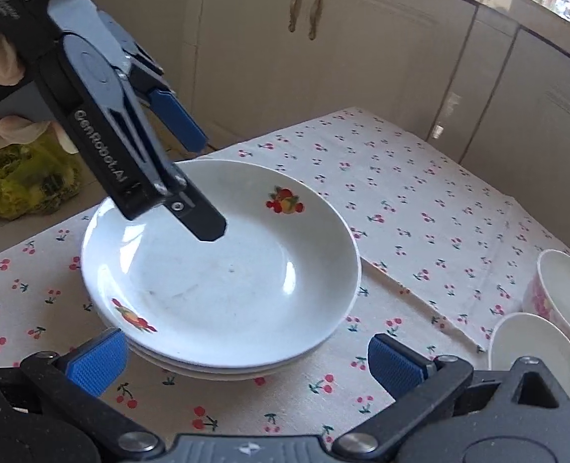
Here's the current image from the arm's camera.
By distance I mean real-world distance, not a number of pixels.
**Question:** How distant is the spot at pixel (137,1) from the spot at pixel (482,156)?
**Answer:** Around 1228 millimeters

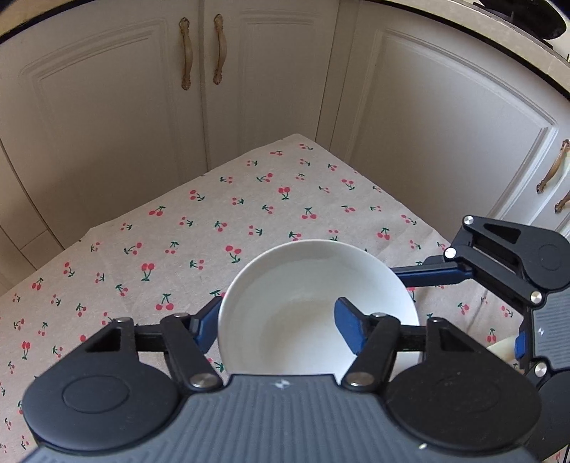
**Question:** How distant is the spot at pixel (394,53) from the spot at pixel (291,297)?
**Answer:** Around 605 millimeters

